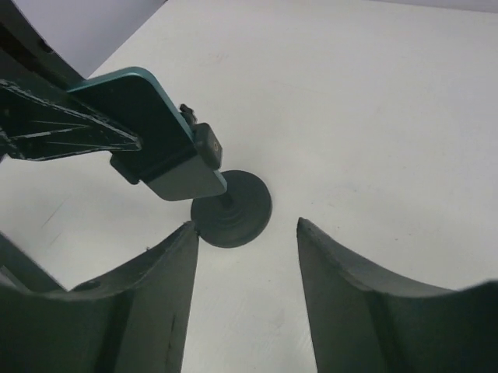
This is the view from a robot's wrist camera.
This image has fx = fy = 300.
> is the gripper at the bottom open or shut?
it's open, with a clear gap between its fingers.
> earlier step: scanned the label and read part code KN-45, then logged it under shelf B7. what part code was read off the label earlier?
the part code was KN-45.
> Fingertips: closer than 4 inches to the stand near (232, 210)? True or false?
false
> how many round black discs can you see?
one
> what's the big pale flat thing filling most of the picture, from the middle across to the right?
table
